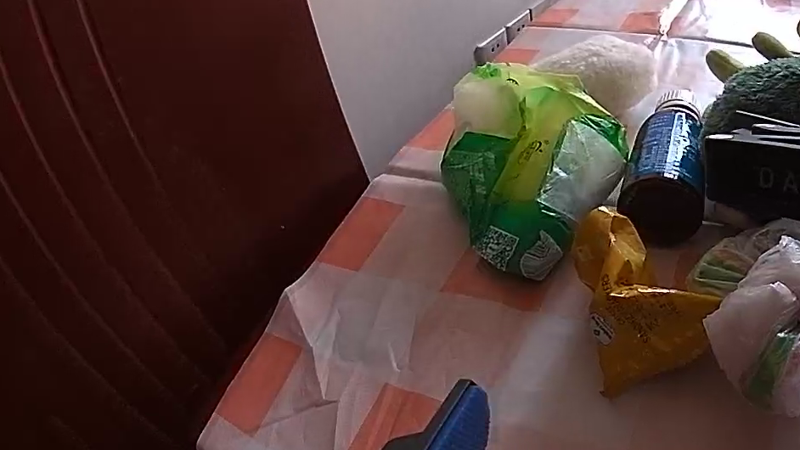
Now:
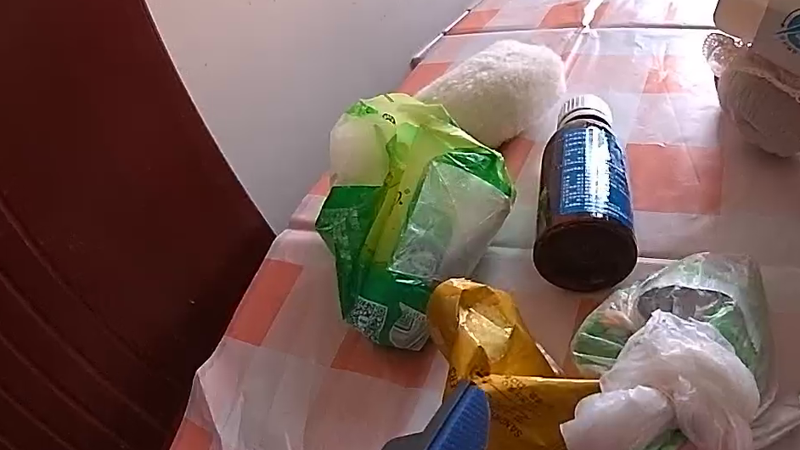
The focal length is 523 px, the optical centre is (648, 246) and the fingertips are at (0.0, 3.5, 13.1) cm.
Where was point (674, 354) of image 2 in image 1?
out of view
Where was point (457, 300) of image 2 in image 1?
[609, 223]
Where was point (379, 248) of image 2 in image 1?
[510, 189]
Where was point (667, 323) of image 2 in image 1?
[793, 244]
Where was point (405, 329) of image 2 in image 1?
[538, 256]
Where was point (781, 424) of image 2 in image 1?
out of view
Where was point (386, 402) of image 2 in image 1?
[501, 323]
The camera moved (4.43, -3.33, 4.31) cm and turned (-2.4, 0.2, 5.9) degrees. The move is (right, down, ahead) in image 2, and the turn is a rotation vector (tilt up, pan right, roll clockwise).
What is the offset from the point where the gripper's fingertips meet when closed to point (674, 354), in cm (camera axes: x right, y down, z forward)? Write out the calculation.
Same point in image 1: out of view, so can't triangulate
Depth ≈ 12.8 cm
Right of the camera = (x − centre x) × depth ÷ focal length = (674 − 648) × 12.8 ÷ 523 = 0.6 cm
Down from the camera = (y − centre y) × depth ÷ focal length = (354 − 246) × 12.8 ÷ 523 = 2.6 cm
From the fingertips = (right, down, depth) − fingertips = (0.6, 2.6, 12.8) − (0.0, 3.5, 13.1) = (0.6, -0.9, -0.3) cm
Would closing now pinch that exact spot? yes
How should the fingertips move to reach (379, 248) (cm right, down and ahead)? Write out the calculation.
Same point in image 1: (510, 189)
Lens distortion: too large to triangulate
Depth ≈ 20.0 cm
Right of the camera ≈ -11.4 cm
Down from the camera ≈ 0.1 cm
From the fingertips = (right, down, depth) − fingertips = (-11.4, 0.1, 20.0) − (0.0, 3.5, 13.1) = (-11.4, -3.4, 6.9) cm
Would closing now pinch that exact spot? no
